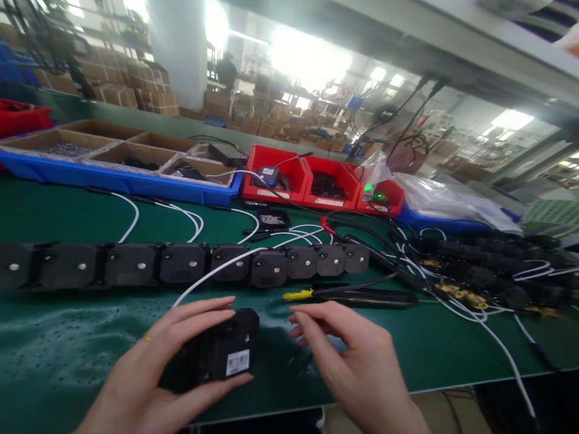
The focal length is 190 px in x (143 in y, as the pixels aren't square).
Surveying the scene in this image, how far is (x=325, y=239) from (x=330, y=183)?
10.27 inches

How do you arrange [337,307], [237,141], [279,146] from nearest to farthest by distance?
[337,307]
[279,146]
[237,141]

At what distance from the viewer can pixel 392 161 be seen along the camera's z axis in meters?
1.048

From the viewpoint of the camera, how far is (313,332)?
17.4cm

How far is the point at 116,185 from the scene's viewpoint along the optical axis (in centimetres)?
36.7

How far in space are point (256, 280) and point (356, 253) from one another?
0.597 ft

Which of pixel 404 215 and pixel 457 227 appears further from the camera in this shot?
pixel 457 227

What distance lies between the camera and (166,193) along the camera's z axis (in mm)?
404

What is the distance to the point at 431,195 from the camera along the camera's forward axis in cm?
55.5

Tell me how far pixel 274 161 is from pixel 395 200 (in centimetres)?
40.7

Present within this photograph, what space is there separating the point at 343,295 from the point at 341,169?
49.0 centimetres

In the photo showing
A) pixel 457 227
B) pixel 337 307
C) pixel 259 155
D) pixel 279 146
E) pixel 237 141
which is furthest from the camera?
pixel 237 141

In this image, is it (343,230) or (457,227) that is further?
(457,227)

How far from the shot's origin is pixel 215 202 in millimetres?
424

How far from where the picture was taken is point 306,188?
0.495m

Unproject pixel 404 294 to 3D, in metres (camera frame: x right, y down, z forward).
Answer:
(0.203, 0.184, 0.342)

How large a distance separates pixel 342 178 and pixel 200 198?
42.1 cm

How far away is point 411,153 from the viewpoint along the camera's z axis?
101.2cm

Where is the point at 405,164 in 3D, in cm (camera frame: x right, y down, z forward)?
(59.4, -36.1, 101.4)

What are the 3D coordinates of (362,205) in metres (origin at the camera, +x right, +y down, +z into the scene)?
(0.216, -0.047, 0.576)

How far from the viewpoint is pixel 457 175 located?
107.8 cm

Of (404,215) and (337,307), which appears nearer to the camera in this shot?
(337,307)

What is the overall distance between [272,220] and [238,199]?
0.107 meters
